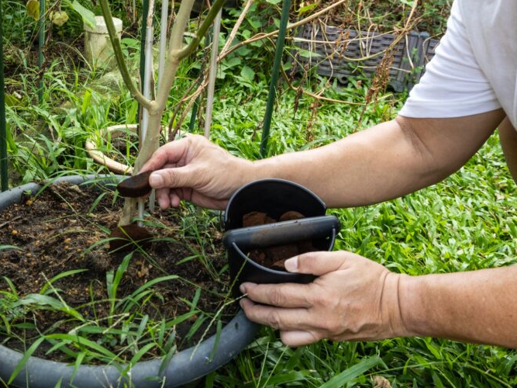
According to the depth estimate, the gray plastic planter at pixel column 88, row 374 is 1.12 metres from the camera.
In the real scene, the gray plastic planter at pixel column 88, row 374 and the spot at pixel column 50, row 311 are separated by 0.15 metres, point to point.
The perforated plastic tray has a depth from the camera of 2.62 metres.
